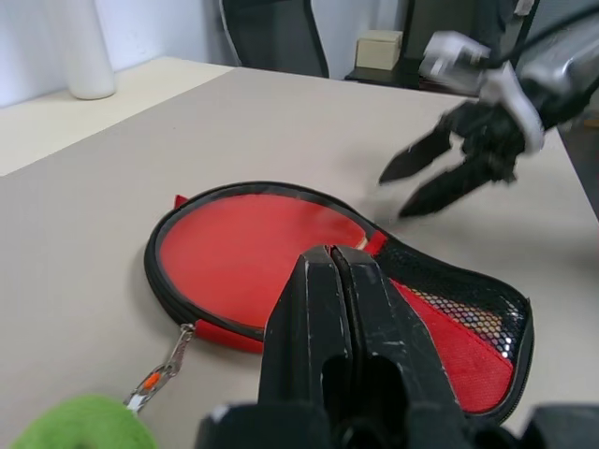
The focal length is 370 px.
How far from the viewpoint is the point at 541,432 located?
50mm

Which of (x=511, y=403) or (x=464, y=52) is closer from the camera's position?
(x=511, y=403)

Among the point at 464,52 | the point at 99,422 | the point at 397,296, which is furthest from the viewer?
the point at 464,52

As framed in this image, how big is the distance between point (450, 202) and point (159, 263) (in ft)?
0.733

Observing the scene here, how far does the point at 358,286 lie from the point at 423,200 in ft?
0.783

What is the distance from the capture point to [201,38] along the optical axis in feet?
3.177

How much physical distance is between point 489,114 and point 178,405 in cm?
27.1

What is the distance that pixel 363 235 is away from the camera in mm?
291

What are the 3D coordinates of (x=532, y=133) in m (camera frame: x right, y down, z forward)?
(0.156, -0.063, 0.245)

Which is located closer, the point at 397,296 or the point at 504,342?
the point at 397,296

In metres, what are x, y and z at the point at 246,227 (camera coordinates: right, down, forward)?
(-0.044, 0.001, 0.308)

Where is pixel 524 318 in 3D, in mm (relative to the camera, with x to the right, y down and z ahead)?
(138, 57, 224)

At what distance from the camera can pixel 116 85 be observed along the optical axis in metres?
0.674

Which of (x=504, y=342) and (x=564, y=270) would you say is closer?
(x=504, y=342)

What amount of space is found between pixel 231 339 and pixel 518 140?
0.230 meters

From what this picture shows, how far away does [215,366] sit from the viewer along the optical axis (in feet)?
0.700

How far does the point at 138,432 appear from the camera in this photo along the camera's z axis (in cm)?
17.0

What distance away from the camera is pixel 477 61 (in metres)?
0.255

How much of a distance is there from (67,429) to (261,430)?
0.553 feet

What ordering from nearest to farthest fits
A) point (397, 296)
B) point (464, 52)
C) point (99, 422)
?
point (397, 296) → point (99, 422) → point (464, 52)

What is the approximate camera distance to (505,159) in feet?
0.856

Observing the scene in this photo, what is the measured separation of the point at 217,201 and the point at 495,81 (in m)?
0.238

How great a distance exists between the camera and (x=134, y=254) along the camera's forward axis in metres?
0.297
